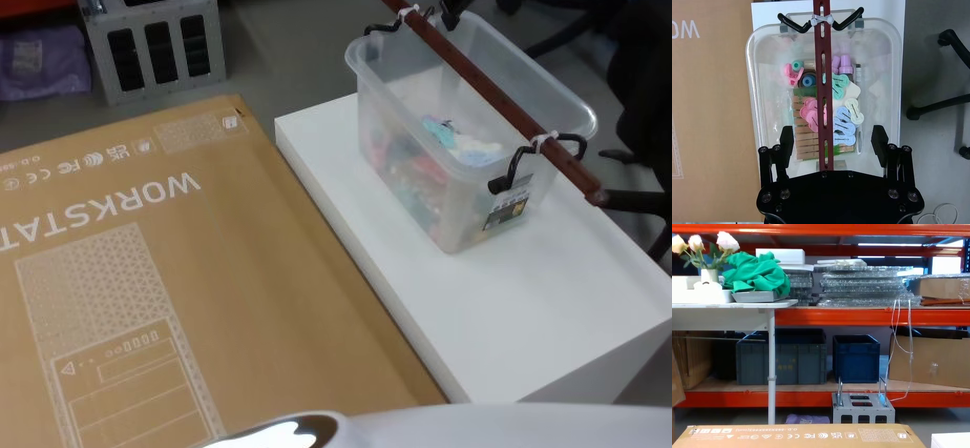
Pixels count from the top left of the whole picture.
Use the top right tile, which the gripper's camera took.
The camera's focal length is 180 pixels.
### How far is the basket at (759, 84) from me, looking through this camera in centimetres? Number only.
24.7

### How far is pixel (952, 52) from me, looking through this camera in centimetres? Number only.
86.9

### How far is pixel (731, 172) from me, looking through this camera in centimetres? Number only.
47.2

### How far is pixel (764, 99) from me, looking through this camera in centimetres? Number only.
25.9

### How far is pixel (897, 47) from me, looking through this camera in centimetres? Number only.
22.1

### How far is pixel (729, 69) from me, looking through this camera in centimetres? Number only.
42.3

